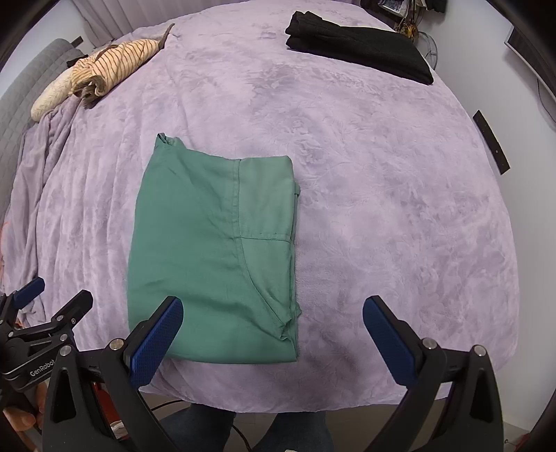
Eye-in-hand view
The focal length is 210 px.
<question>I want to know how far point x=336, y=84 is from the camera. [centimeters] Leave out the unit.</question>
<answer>37.5</answer>
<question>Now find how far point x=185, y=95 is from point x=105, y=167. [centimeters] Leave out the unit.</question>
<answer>26.6</answer>
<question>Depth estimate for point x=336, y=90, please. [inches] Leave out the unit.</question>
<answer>14.6</answer>
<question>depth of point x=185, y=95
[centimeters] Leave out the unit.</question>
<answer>40.3</answer>
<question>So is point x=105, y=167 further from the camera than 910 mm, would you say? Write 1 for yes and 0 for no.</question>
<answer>0</answer>
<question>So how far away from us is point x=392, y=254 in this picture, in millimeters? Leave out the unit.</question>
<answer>280</answer>
